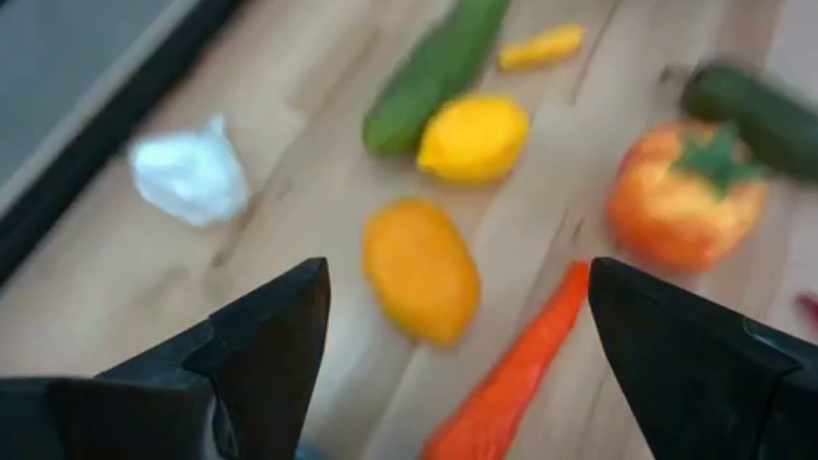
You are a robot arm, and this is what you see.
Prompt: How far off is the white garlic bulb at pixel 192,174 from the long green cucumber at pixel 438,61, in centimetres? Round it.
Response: Estimated: 16 centimetres.

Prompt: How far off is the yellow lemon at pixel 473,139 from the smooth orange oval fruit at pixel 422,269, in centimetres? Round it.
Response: Estimated: 8 centimetres.

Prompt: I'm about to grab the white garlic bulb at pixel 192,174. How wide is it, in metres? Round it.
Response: 0.06 metres wide.

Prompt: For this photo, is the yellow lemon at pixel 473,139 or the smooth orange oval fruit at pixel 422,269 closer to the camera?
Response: Pretty sure it's the smooth orange oval fruit.

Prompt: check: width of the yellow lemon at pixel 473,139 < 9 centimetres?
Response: Yes

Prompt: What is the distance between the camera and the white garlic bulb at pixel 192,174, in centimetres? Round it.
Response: Somewhere near 25 centimetres.

